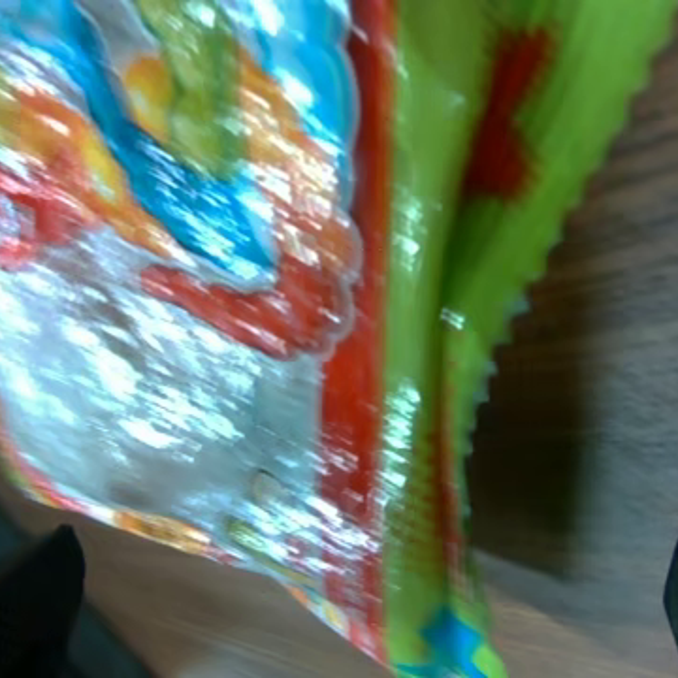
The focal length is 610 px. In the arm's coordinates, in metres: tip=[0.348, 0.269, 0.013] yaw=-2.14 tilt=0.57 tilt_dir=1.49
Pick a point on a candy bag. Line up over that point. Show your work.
Candy bag: pixel (149, 176)
Where the gripper would land: (449, 442)
Offset right in the image ≈ -0.034 m
Offset up in the image ≈ 0.054 m
Image right, in the arm's axes = (cos(yaw), sin(yaw)) = (cos(-2.14), sin(-2.14)) = (-0.539, -0.842)
Image up, in the arm's axes = (-sin(yaw), cos(yaw)) = (0.842, -0.539)
Move = offset right · image right + offset up · image up = -0.034 · (-0.539, -0.842) + 0.054 · (0.842, -0.539) = (0.064, 0.000) m
New position = tip + move = (0.348, 0.269) + (0.064, 0.000) = (0.412, 0.269) m
Length of the move = √(0.064² + 0.000²) = 0.064 m
Lined up before moving (within 0.02 m)? 0.064 ≥ 0.02, so no
